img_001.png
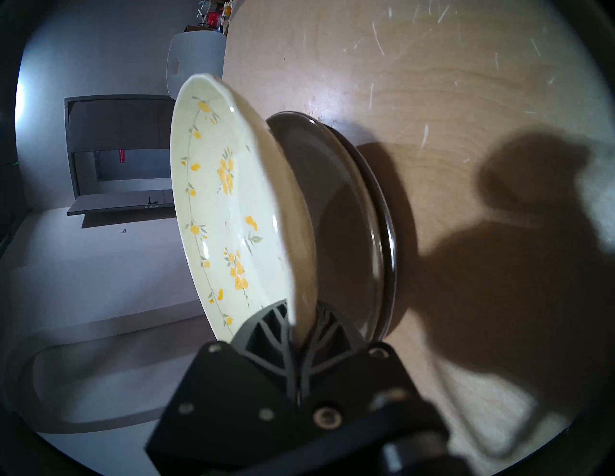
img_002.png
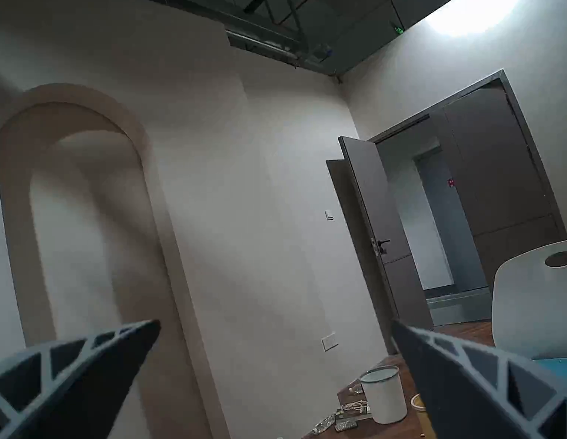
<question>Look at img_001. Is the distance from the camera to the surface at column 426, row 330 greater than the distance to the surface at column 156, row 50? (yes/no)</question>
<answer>no</answer>
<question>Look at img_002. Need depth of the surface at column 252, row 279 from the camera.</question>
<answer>215.7 centimeters</answer>
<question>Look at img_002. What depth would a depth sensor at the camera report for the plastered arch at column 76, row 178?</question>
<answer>180.8 centimeters</answer>
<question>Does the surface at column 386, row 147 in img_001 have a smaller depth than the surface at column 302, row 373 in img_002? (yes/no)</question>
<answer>yes</answer>
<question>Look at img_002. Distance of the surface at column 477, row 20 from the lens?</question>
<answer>318.4 centimeters</answer>
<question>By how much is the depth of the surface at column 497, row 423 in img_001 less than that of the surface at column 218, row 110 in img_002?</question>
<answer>233.4 centimeters</answer>
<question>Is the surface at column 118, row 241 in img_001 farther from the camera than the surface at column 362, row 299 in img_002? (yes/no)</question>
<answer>no</answer>
